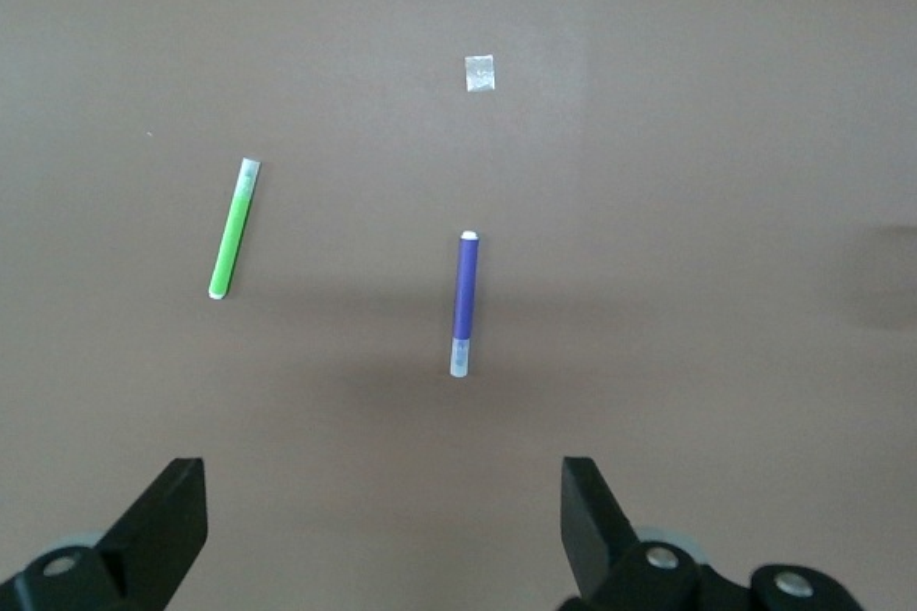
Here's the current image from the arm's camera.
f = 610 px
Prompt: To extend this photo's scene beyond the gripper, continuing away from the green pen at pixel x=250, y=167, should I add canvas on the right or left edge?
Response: Right.

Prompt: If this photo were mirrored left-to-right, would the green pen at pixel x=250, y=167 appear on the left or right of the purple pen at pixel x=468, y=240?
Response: Right.

